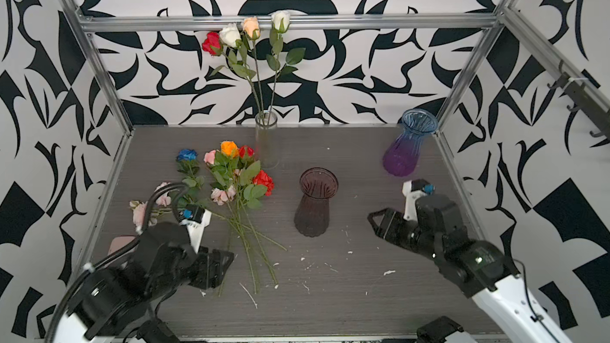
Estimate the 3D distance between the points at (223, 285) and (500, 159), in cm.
86.9
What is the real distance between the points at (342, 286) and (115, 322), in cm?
59.9
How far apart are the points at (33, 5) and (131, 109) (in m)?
0.46
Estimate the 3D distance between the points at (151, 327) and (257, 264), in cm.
31.3
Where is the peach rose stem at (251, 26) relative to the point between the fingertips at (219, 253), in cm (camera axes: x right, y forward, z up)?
5.7, 19.0, 55.8
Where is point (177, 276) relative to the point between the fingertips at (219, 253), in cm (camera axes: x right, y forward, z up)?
-4.8, -14.4, 0.2
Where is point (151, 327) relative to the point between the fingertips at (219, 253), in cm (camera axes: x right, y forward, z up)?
-13.5, -2.2, -14.6
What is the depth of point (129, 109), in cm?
122.1
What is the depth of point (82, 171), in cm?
101.0
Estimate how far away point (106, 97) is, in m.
1.14
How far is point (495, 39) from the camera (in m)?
0.98
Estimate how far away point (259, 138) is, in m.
1.04
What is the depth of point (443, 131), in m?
1.28
